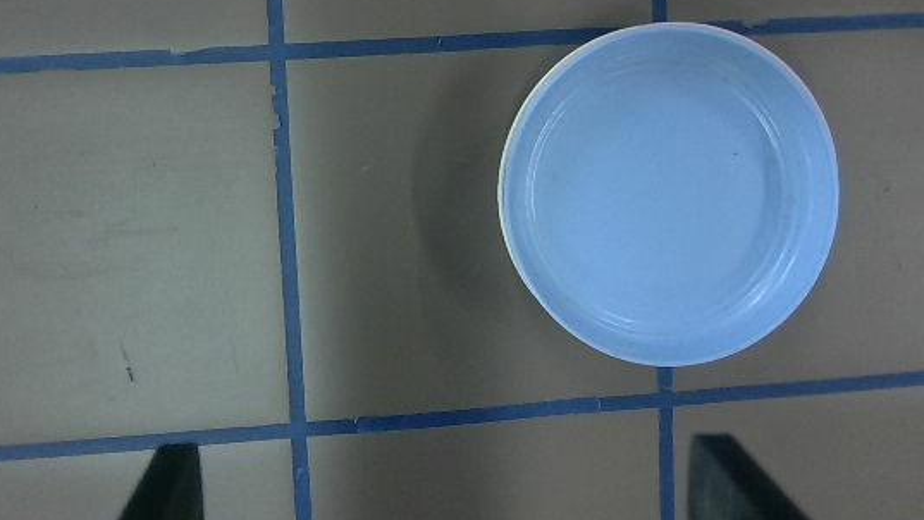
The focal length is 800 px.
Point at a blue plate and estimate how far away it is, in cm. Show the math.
Position in the image: (670, 185)
Edge pixels: (668, 24), (668, 365)
Apparent size = 365 - 24 = 341 px
True size: about 21.1 cm
Depth = focal length * true size / apparent size = 800 * 21.1 / 341 = 49.5 cm
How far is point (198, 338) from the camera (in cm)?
50.6
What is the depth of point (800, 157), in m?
0.502
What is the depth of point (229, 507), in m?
0.516
